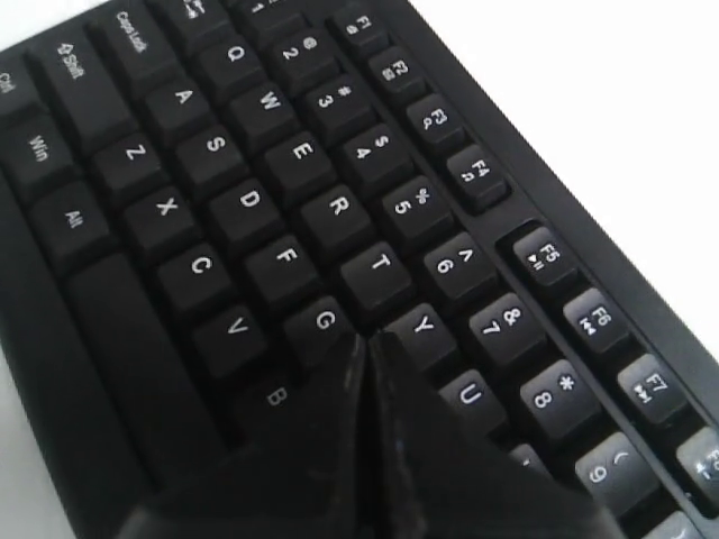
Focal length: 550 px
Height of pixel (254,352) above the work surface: 0.7 inches.
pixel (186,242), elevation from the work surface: 0.7 inches.
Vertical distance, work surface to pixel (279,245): 0.8 inches.
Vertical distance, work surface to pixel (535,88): 0.0 inches.
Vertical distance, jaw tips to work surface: 1.0 inches.
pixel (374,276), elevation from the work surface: 0.8 inches.
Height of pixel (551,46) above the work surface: 0.0 inches.
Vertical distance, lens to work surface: 5.9 inches.
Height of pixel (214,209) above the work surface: 0.8 inches.
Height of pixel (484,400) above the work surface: 0.8 inches.
